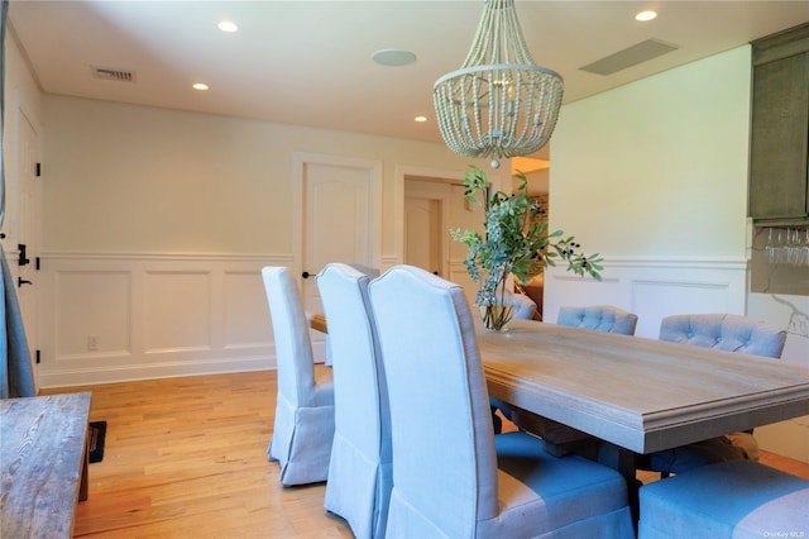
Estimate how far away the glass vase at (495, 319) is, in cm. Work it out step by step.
Endpoints: (481, 314), (513, 314)
Real size ≈ 14.6 cm
Size in pixels = 513 − 481 = 32 px
Focal length ≈ 510 px
Depth = focal length × real size ÷ size in pixels = 510 × 14.6 ÷ 32 = 232.7 cm
